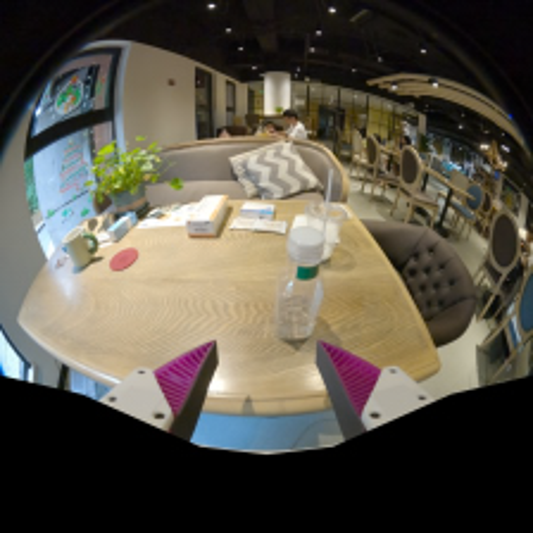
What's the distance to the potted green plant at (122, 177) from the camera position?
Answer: 48.6 centimetres
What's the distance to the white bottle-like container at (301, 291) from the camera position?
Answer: 24.1 centimetres
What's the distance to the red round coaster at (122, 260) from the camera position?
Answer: 43.2 centimetres
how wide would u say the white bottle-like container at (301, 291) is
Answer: 4.9 centimetres
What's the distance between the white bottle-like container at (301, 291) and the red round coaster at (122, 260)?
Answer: 44.8 centimetres
